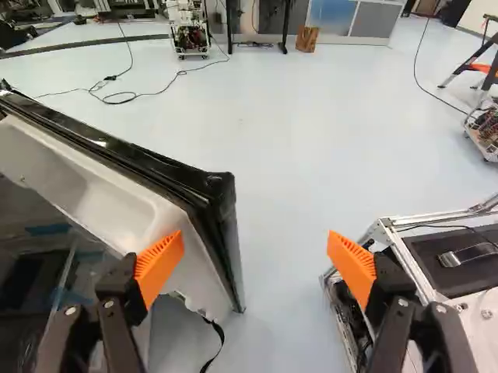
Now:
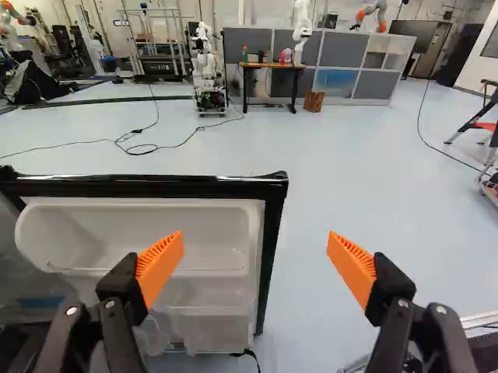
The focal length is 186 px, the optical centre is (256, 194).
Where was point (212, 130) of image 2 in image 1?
[194, 75]
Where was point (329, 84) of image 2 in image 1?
[324, 18]
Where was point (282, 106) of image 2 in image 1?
[272, 45]
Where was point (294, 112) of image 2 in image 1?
[285, 52]
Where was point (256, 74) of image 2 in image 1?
[241, 4]
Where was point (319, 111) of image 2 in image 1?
[313, 51]
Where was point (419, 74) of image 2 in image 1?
[423, 11]
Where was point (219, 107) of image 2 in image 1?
[200, 47]
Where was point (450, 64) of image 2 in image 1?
[455, 1]
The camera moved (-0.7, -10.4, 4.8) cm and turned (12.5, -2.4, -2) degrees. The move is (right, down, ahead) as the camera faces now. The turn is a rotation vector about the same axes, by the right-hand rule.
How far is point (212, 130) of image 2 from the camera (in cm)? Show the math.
Match in image 1: (194, 75)
Lens distortion: small
With the camera's turn undone = (194, 75) rotated by (-12.5, 2.4, 2) degrees = (211, 125)
Disparity in y = 125 - 130 = -5 px, too small to triangulate
Estimated depth ~ 268.0 cm
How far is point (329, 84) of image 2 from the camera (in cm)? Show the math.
Match in image 1: (324, 18)
Lens distortion: small
With the camera's turn undone = (324, 18) rotated by (-12.5, 2.4, 2) degrees = (326, 83)
Disparity in x = 326 - 329 = -3 px, too small to triangulate
Estimated depth ~ 358.3 cm
